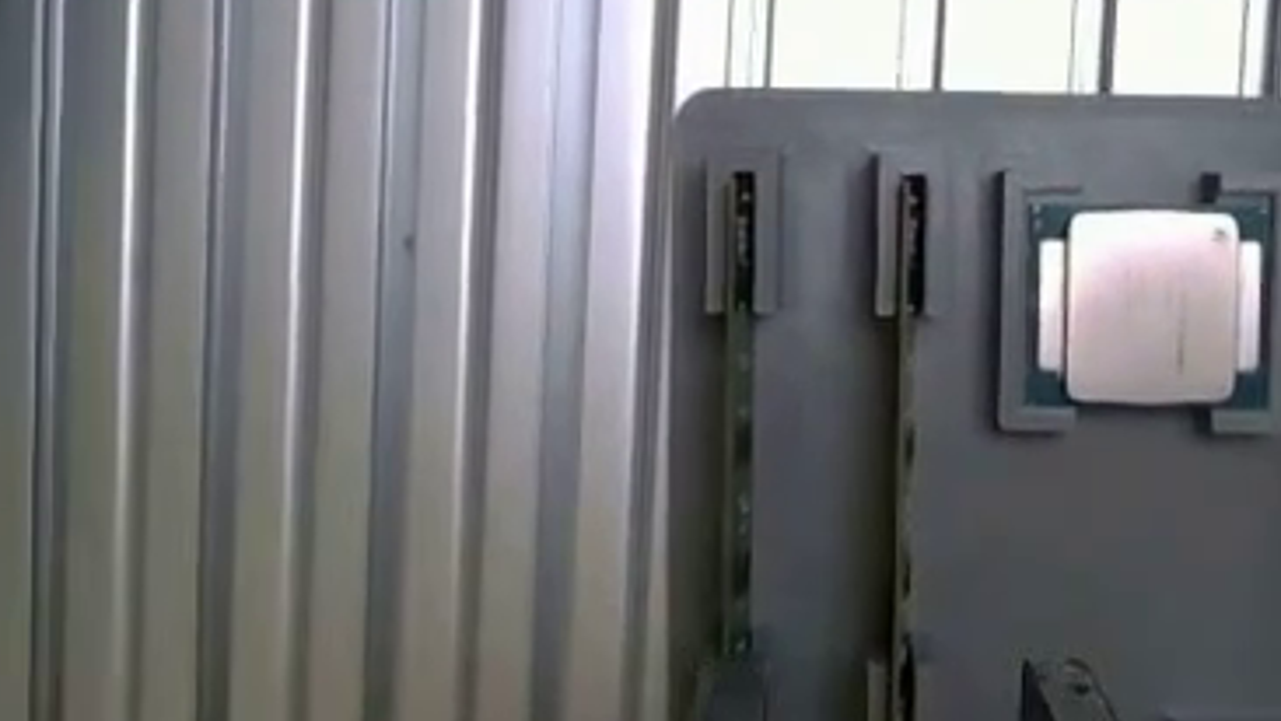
(1) The square silver processor at (1153,274) — how wide is it in reality? Use millimetres. Answer in JSON.
Solution: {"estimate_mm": 38}
